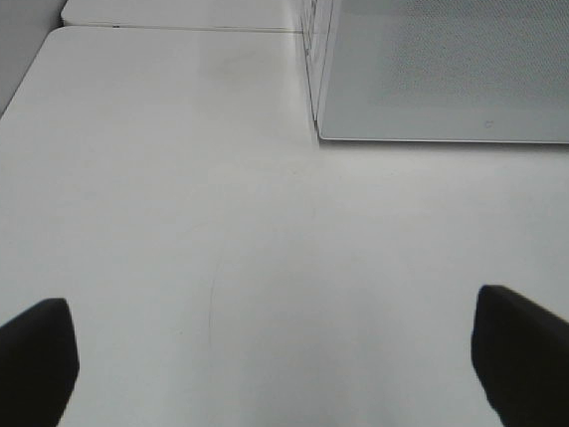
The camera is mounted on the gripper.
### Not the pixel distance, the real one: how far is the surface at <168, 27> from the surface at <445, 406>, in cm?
About 58.7 centimeters apart.

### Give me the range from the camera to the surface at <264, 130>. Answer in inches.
21.9 inches from the camera.

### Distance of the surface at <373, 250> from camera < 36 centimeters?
No

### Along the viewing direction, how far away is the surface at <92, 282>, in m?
Looks like 0.409 meters.

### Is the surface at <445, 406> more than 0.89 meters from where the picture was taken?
No

